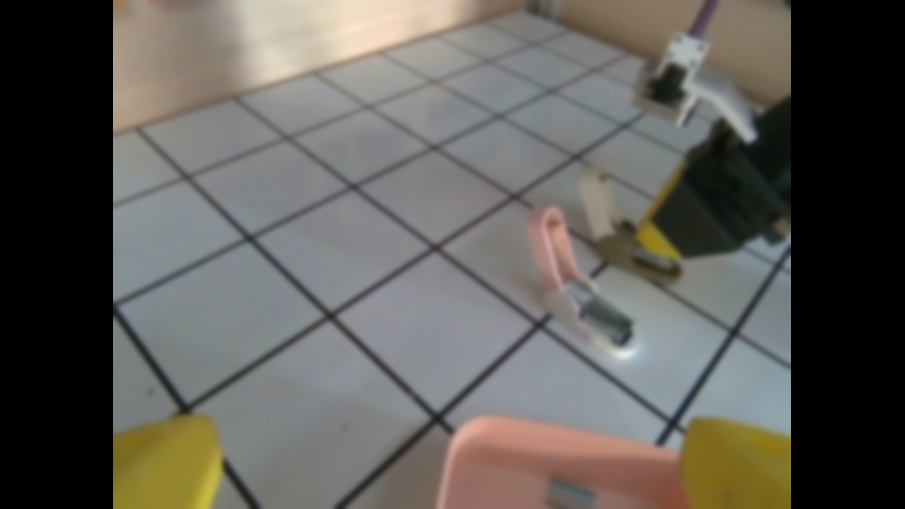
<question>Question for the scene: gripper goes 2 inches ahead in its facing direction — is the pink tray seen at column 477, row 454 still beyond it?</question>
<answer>yes</answer>
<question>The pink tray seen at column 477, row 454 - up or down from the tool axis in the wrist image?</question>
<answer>down</answer>
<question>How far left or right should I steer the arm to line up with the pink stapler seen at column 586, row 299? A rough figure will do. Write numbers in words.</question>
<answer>right: four inches</answer>
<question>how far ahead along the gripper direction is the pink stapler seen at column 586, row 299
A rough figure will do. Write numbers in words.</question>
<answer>nine inches</answer>
